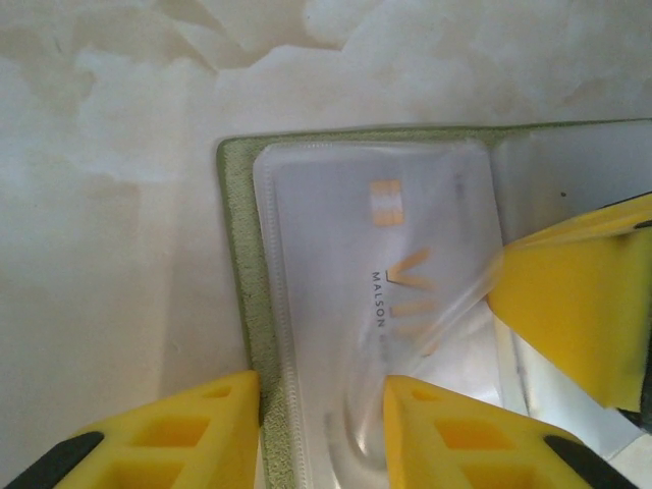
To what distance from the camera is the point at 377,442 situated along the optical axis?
3.85 inches

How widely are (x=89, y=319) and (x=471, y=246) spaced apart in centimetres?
9.5

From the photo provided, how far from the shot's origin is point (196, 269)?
0.093 metres

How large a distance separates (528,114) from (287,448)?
0.397 ft

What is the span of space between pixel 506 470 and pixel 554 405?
0.230 feet

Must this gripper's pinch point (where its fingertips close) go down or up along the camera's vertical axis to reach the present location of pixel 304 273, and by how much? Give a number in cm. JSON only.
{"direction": "up", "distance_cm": 2.8}

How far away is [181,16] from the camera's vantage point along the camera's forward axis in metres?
0.095

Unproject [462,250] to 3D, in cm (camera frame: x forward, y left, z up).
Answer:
(10.7, -3.8, -0.1)

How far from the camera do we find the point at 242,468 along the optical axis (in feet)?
0.243

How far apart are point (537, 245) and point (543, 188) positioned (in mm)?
44

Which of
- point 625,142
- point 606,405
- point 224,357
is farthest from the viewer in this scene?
point 625,142

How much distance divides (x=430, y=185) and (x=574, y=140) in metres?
0.061

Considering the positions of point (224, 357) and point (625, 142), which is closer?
point (224, 357)

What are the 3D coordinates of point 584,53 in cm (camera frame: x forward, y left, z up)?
(13.6, -9.1, 6.7)

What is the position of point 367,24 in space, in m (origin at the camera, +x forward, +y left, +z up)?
(0.110, -0.013, 0.062)

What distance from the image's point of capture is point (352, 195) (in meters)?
0.101

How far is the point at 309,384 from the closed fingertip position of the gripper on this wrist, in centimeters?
0.4

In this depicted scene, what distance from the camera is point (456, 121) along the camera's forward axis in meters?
0.118

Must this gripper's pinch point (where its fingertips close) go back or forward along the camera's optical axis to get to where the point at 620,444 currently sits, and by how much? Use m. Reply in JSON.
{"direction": "forward", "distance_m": 0.028}

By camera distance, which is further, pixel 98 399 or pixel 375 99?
pixel 375 99

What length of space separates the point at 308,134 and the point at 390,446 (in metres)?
0.076

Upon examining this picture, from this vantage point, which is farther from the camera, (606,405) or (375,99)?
(375,99)

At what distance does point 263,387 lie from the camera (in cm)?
9.4

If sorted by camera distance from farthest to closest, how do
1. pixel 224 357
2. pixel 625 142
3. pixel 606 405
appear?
pixel 625 142 → pixel 224 357 → pixel 606 405

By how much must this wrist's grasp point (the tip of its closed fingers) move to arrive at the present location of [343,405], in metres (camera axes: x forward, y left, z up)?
(0.003, -0.005, -0.004)

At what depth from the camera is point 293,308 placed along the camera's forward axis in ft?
0.314

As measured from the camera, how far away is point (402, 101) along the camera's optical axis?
4.43 inches
